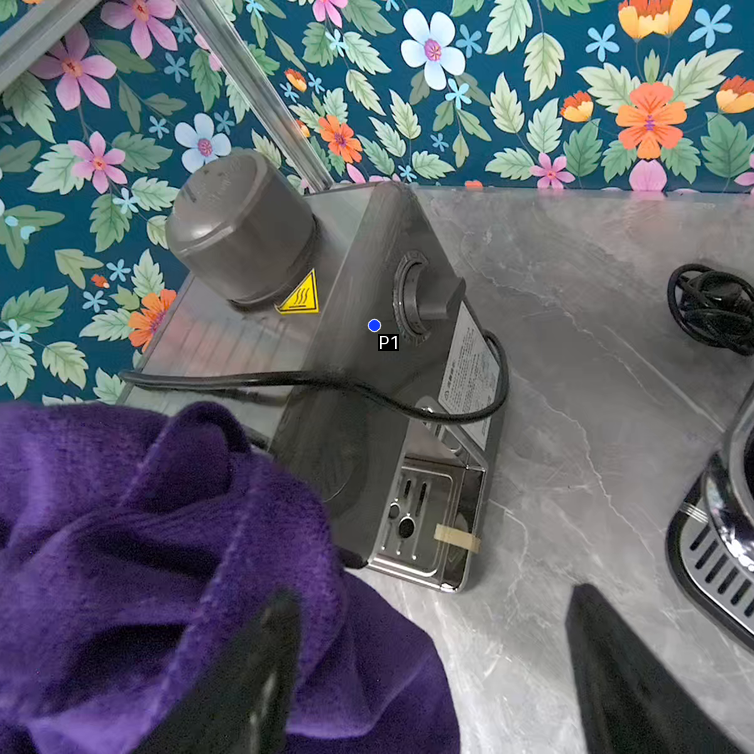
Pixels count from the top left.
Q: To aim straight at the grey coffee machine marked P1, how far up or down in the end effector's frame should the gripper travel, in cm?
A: up: 0.5 cm
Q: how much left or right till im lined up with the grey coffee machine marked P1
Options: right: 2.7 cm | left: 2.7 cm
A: left: 2.7 cm
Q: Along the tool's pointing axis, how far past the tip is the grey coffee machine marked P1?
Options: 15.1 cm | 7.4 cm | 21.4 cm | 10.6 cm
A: 15.1 cm
